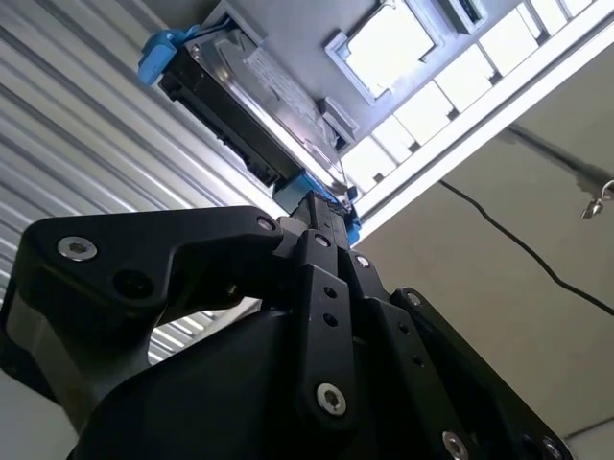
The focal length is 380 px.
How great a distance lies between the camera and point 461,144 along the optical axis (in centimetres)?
31.8

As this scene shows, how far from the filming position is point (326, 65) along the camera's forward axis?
27.8cm

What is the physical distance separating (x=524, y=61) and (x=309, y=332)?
0.996 ft

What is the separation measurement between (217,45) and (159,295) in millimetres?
130

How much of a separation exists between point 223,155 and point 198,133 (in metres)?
0.027

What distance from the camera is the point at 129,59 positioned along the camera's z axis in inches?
11.12

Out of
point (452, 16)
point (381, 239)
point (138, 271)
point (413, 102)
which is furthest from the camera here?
point (381, 239)

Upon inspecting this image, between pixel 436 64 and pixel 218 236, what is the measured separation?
24.7 centimetres

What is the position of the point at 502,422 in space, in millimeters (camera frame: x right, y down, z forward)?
(40, 40, 77)

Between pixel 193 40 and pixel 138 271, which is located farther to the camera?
pixel 193 40

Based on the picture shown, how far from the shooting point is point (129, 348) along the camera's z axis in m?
0.072

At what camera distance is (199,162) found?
326 mm

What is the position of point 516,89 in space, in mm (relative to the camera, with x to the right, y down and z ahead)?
(166, -109, 296)

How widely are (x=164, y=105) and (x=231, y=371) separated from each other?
28.0 cm

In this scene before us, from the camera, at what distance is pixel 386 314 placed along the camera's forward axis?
0.307 feet

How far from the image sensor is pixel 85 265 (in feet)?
0.229

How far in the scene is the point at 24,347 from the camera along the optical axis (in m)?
0.075

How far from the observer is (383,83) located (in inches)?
10.85

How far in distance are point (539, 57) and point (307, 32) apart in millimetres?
176

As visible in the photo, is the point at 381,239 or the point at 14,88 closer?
the point at 14,88

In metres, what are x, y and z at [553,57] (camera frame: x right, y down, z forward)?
(0.187, -0.129, 0.284)

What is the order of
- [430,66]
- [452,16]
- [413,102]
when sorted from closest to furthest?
[452,16], [430,66], [413,102]
